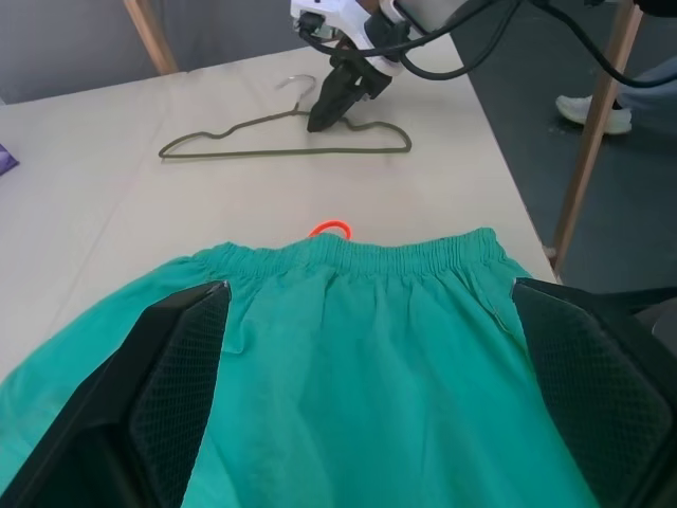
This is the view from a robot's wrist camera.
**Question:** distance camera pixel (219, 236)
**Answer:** I'd say 363 mm.

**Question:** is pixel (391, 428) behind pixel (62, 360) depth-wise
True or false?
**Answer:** False.

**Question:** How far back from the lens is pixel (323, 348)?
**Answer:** Its depth is about 236 mm.

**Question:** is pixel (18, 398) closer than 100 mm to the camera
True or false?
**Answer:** False.

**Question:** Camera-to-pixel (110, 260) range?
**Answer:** I'd estimate 374 mm.

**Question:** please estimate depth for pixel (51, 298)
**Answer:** Estimated at 356 mm.

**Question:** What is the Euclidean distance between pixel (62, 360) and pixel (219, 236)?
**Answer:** Around 147 mm, point to point.

